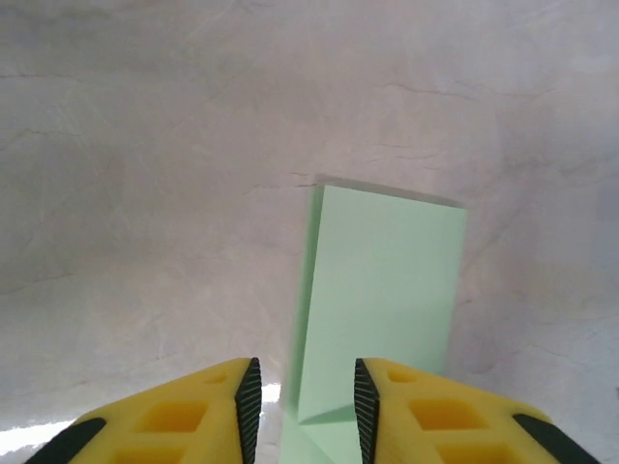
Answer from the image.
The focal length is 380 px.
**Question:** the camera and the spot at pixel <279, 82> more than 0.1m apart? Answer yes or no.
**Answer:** Yes.

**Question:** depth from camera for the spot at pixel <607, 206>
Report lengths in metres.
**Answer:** Roughly 0.295m.

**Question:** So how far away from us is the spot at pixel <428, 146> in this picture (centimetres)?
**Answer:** Roughly 18.5cm.

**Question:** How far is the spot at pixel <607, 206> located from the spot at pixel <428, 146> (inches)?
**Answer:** Roughly 8.3in.

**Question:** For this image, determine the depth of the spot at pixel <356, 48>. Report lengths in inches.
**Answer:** Roughly 6.2in.

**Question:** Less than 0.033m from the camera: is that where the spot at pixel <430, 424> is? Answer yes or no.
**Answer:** No.

